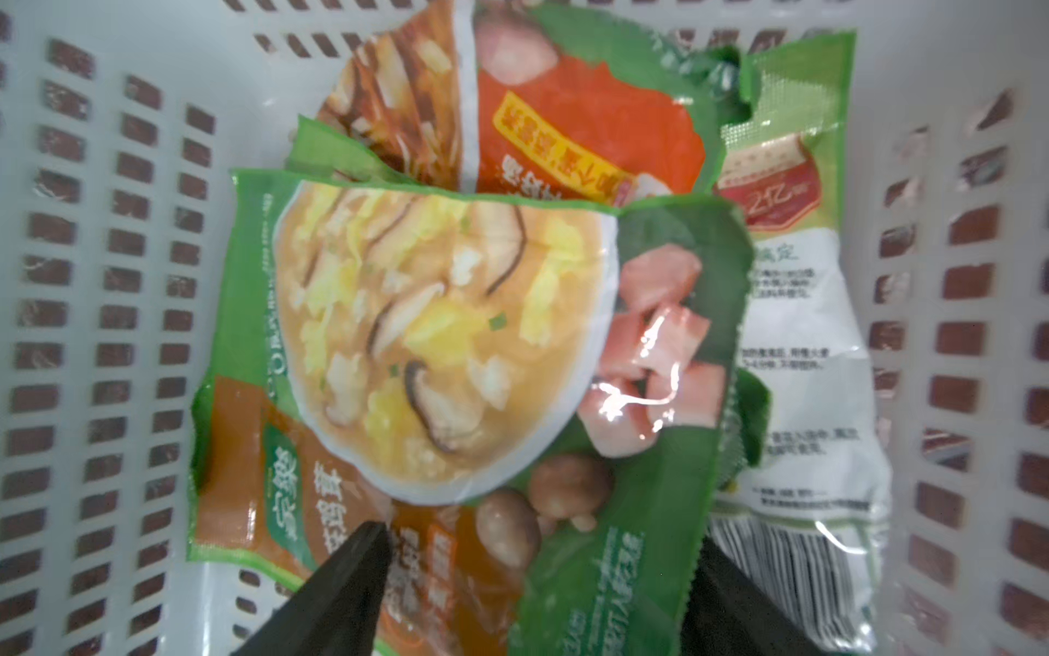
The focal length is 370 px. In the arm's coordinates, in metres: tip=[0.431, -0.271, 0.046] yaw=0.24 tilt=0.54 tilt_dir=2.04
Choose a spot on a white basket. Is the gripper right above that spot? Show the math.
White basket: pixel (115, 285)
Spot straight below the gripper: (524, 534)
Offset right in the image ≈ -0.120 m
Offset up in the image ≈ 0.063 m
Image right, in the arm's axes = (cos(yaw), sin(yaw)) = (cos(0.24), sin(0.24)) = (0.971, 0.238)
Image up, in the arm's axes = (-sin(yaw), cos(yaw)) = (-0.238, 0.971)
Move = offset right * image right + offset up * image up = -0.120 * (0.971, 0.238) + 0.063 * (-0.238, 0.971) = (-0.132, 0.033) m
Goal = tip + move = (0.431, -0.271) + (-0.132, 0.033) = (0.299, -0.238) m
Length of the move = sqrt((-0.132)^2 + 0.033^2) = 0.136 m
Lined up (within 0.02 m)? 0.136 >= 0.02, so no
